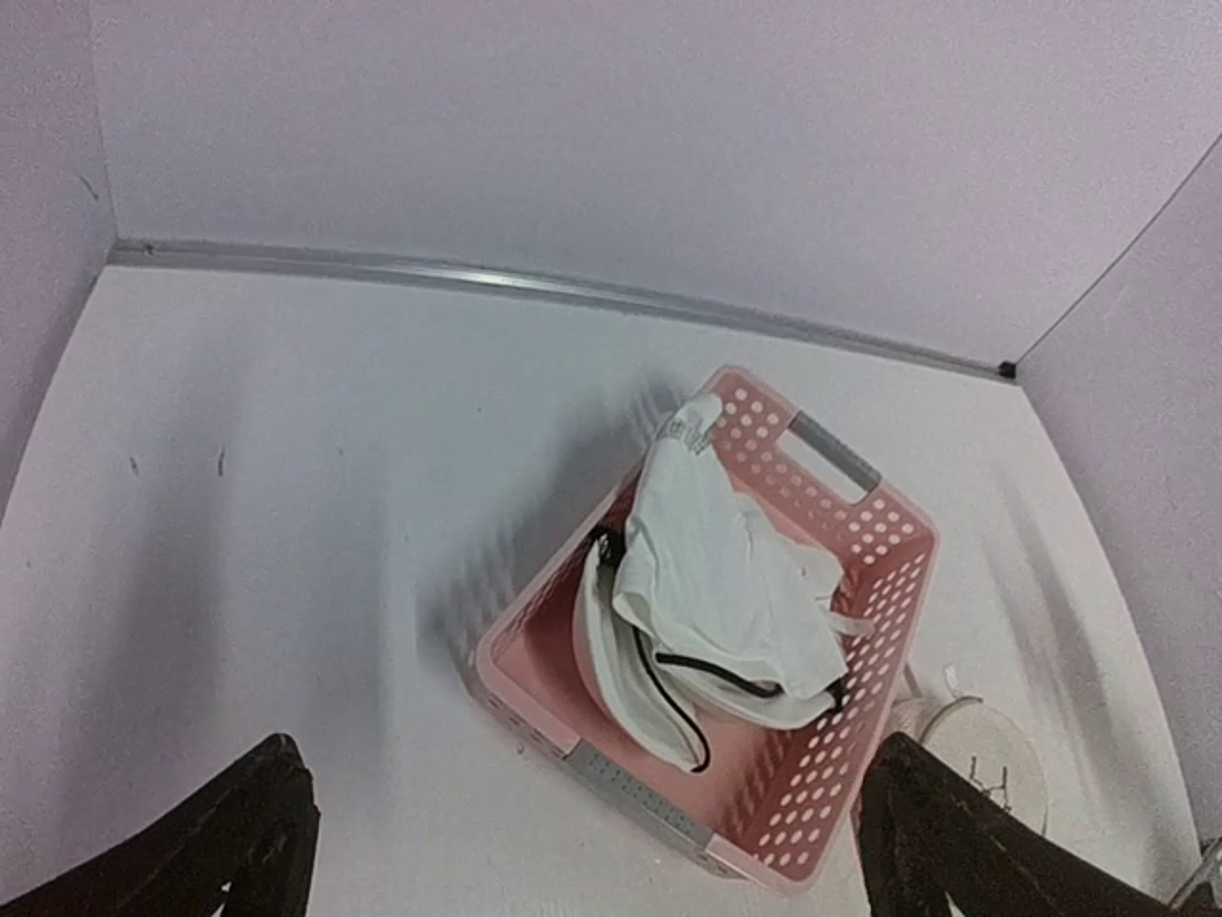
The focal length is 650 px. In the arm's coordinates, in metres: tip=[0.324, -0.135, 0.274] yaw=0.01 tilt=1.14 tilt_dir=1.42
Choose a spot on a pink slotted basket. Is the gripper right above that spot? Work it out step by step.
Pink slotted basket: at (760, 816)
Going straight down, the gripper lands at: (423, 848)
Gap right in the image ≈ 0.198 m
Gap up in the image ≈ 0.023 m
Image right, in the arm's axes = (cos(yaw), sin(yaw)) = (cos(0.01), sin(0.01)) = (1.000, 0.010)
Image up, in the arm's axes = (-sin(yaw), cos(yaw)) = (-0.010, 1.000)
Move = gap right × image right + gap up × image up = 0.198 × (1.000, 0.010) + 0.023 × (-0.010, 1.000) = (0.198, 0.025) m
Goal = tip + move = (0.324, -0.135) + (0.198, 0.025) = (0.522, -0.110) m
Distance to move = √(0.198² + 0.025²) = 0.200 m
Lined up (within 0.02 m)? 0.200 ≥ 0.02, so no
